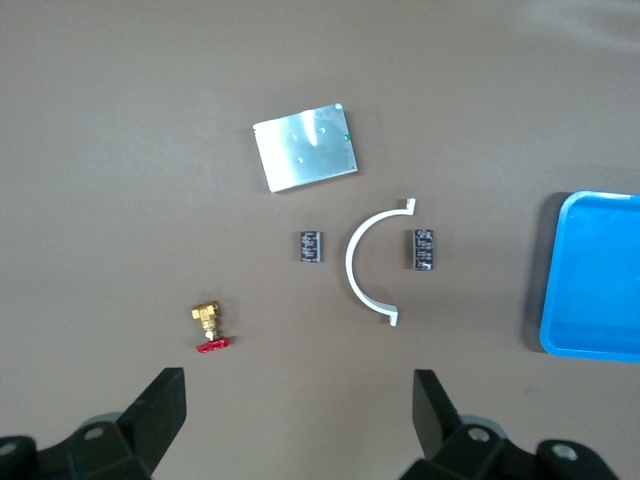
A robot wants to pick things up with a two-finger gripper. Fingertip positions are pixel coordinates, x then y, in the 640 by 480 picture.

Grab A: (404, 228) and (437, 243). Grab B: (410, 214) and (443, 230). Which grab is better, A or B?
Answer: A

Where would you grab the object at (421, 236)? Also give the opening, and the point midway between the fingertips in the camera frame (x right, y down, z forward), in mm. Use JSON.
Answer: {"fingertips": [[405, 248], [434, 247]], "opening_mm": 46, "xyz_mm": [152, 6, 608]}

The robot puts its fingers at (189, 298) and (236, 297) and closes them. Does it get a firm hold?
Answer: No

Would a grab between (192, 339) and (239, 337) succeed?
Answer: Yes

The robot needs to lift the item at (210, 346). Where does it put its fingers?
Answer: [[200, 327], [223, 322]]

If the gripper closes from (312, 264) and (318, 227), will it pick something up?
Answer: Yes

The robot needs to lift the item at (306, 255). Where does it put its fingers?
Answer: [[295, 245], [326, 245]]

